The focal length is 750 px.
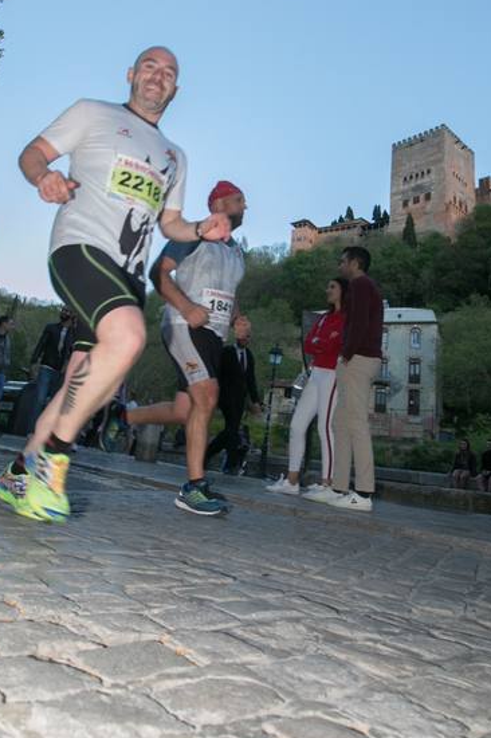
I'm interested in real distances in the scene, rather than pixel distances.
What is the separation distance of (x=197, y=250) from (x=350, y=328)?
1.83 meters

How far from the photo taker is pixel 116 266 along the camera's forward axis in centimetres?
353

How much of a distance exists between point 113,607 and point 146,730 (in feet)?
2.77

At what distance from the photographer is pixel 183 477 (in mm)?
8043

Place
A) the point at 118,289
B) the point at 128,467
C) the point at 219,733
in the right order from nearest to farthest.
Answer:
the point at 219,733
the point at 118,289
the point at 128,467

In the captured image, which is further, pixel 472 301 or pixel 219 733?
pixel 472 301

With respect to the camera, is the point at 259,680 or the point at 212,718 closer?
the point at 212,718

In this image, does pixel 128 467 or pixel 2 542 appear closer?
pixel 2 542

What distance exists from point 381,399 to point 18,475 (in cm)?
6727

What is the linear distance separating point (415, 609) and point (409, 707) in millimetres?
1137

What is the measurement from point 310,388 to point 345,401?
0.87 metres

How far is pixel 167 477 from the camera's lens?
25.4 ft

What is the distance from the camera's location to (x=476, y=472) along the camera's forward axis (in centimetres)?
2185

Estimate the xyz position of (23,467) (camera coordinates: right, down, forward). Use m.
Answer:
(-1.11, 0.49, 3.76)

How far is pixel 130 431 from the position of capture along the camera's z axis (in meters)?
15.3

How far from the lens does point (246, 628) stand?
84.9 inches

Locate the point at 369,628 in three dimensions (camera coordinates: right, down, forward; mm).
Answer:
(376, 787, 2396)

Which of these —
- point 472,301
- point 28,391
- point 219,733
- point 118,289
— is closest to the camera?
point 219,733

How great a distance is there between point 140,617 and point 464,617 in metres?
1.30

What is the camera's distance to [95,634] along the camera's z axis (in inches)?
74.4

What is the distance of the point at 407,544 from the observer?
5.19m

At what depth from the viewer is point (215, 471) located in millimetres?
12672

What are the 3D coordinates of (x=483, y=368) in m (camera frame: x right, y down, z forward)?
(17.71, -0.14, 57.11)
